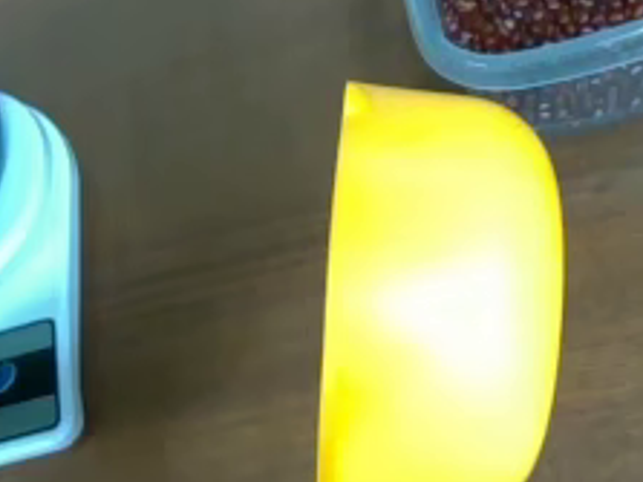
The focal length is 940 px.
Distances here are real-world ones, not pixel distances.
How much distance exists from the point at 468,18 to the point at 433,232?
1.148 feet

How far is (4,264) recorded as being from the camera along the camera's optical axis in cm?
47.0

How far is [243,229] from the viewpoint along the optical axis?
1.549 ft

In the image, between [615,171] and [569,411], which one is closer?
[569,411]

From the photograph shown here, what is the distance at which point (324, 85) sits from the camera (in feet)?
1.66

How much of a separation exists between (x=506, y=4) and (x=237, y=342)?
0.650 ft

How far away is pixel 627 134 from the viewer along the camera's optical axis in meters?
0.43

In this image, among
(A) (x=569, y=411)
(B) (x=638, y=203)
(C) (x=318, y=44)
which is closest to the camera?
(A) (x=569, y=411)

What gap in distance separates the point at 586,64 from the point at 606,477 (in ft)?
0.53

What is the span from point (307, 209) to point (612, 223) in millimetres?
147

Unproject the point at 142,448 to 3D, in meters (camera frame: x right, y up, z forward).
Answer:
(-0.081, -0.095, 0.425)

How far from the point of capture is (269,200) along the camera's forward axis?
0.48 metres

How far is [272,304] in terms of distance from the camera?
44.3 cm

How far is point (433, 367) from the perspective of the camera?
101 millimetres

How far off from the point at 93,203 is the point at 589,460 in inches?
11.61

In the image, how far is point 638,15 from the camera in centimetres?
40.2

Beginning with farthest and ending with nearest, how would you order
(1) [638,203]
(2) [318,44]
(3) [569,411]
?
(2) [318,44]
(1) [638,203]
(3) [569,411]

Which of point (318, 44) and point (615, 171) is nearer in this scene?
point (615, 171)

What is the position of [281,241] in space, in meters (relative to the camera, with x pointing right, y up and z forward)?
(-0.019, -0.001, 0.461)

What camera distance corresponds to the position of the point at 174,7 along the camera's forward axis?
1.895ft

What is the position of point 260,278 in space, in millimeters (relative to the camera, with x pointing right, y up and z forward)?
(-29, -19, 453)

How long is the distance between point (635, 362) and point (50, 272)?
27.9 centimetres
